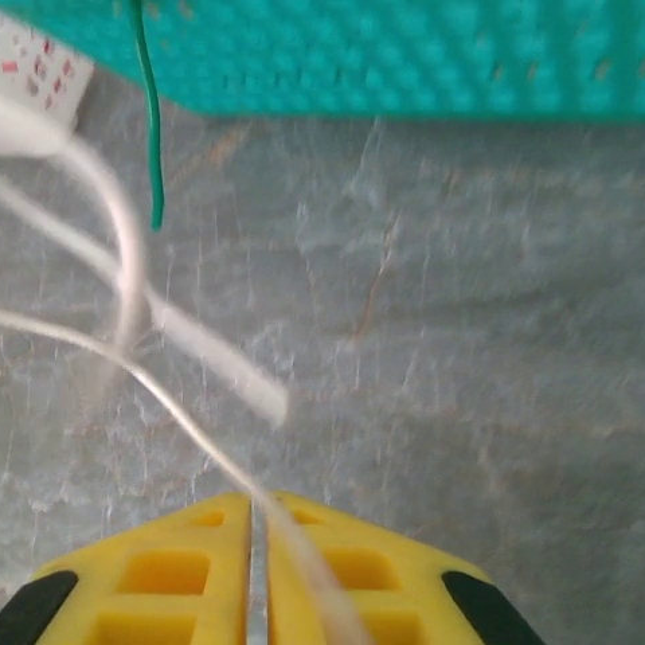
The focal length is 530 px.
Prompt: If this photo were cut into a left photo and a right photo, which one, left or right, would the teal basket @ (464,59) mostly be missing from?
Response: Left.

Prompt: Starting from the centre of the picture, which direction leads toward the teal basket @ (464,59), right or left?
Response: Right.

